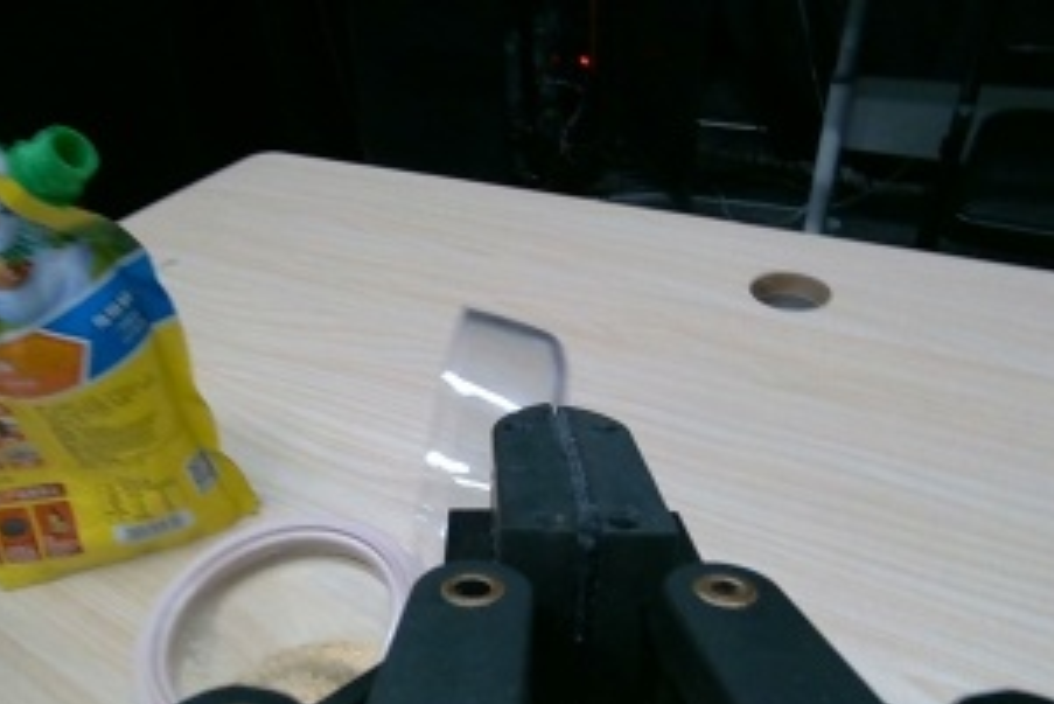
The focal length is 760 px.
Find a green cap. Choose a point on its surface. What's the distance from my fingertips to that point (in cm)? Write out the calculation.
Where the fingertips would meet: at (549, 464), depth ≈ 11.2 cm
Green cap: at (54, 159), depth ≈ 23.7 cm
Forward = object depth − fingertip depth = 23.7 − 11.2 = 12.5 cm
Right of the fingertips ≈ -14.5 cm
Down from the fingertips ≈ -8.8 cm
Total distance = √(forward² + right² + down²) = √(12.5² + (-14.5)² + (-8.8)²) = 21.1 cm
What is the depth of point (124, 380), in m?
0.297
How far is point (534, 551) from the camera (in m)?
0.083
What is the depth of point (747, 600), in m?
0.072
